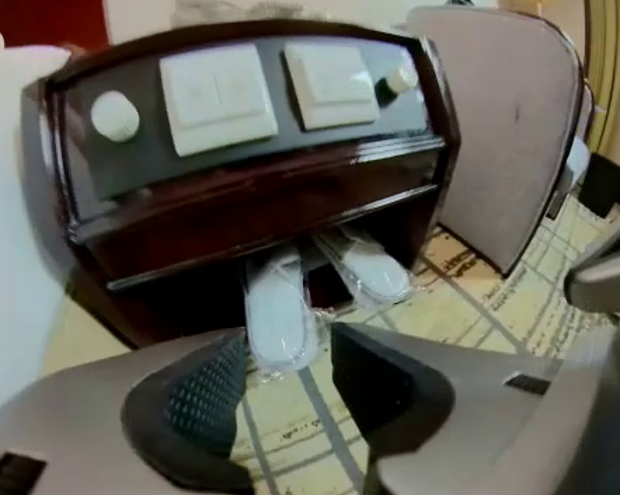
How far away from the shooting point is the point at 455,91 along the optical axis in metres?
0.459

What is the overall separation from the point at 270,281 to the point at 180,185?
0.657ft

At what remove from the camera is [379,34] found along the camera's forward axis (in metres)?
0.166

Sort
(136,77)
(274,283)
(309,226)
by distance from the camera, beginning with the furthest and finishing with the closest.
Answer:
(274,283)
(309,226)
(136,77)

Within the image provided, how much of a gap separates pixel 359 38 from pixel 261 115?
0.500 feet

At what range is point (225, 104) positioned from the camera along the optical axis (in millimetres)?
134

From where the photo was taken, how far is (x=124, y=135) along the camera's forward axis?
0.115m

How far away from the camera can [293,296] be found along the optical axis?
1.028ft

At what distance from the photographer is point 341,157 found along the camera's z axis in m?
0.193

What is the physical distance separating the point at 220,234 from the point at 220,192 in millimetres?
46

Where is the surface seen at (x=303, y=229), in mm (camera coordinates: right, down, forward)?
(-7, -19, 227)

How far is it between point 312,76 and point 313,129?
4.9 centimetres

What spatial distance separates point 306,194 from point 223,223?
8.4cm

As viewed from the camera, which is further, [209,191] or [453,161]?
[453,161]

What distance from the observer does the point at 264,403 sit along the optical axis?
0.335 meters

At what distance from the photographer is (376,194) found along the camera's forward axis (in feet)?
0.804

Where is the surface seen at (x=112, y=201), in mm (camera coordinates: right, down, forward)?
(-157, -33, 126)

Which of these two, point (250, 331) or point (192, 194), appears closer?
point (192, 194)

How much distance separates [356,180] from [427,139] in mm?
113

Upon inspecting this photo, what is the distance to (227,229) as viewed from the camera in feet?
0.622

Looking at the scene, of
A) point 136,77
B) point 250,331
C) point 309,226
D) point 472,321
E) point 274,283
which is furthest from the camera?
point 472,321

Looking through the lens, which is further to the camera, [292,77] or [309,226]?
[309,226]

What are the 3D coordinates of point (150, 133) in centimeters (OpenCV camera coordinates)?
(-12.3, -8.6, 12.4)
